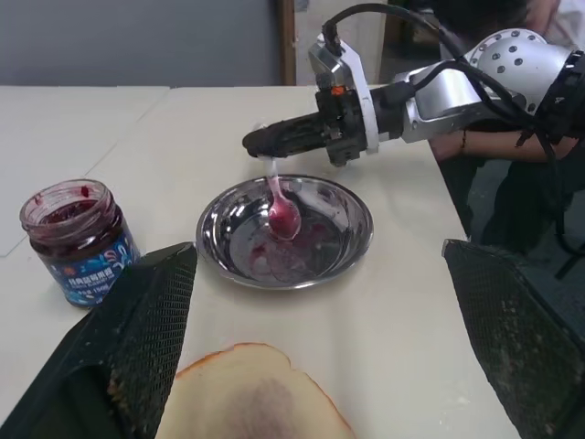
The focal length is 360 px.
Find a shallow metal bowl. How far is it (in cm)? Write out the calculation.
Position in the image: (236, 242)
Opposite edges: (197, 231), (372, 231)
Span in pixels = 372 − 197 = 175 px
Actual span ≈ 13.5 cm
Distance from the camera = focal length × actual span / span in pixels = 360 × 13.5 / 175 = 27.8 cm
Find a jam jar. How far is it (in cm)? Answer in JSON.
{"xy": [74, 223], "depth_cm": 21.2}
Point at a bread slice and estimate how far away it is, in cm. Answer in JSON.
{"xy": [242, 392], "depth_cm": 20.1}
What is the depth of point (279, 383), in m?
0.204
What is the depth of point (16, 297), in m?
0.270
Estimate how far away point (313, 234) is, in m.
0.310
